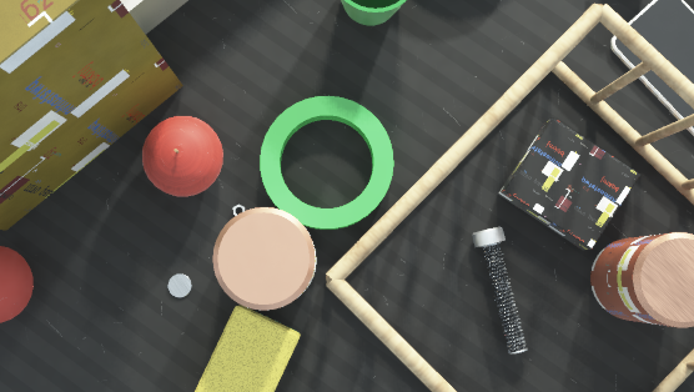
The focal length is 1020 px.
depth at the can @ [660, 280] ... 72 centimeters
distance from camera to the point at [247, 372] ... 79 centimeters
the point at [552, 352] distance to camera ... 84 centimeters
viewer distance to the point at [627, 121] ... 85 centimeters
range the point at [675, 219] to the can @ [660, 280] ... 14 centimeters
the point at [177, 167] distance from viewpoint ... 78 centimeters
